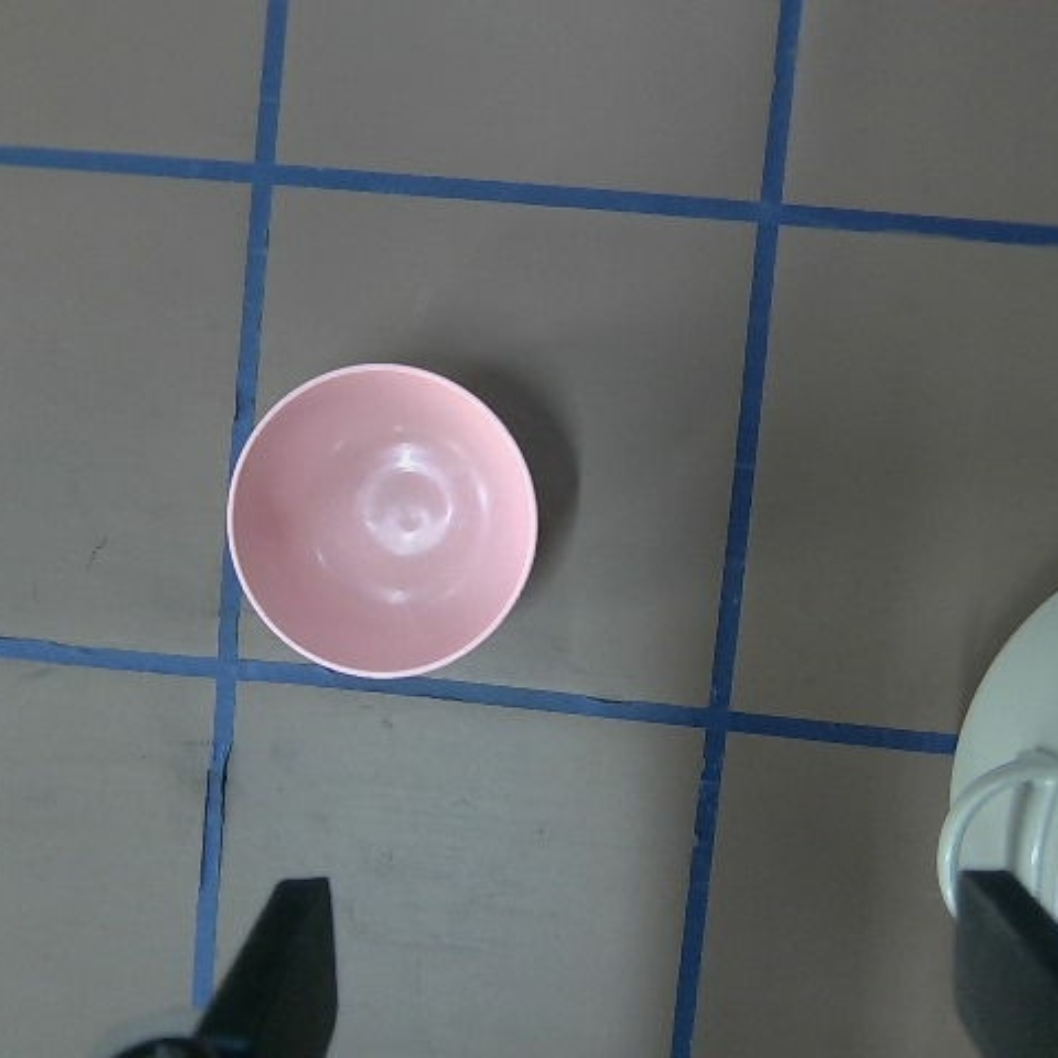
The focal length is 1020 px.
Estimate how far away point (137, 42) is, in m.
0.484
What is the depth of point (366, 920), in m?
0.502
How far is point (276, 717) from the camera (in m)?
0.499
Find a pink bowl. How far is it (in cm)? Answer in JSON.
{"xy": [382, 501], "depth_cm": 48.1}
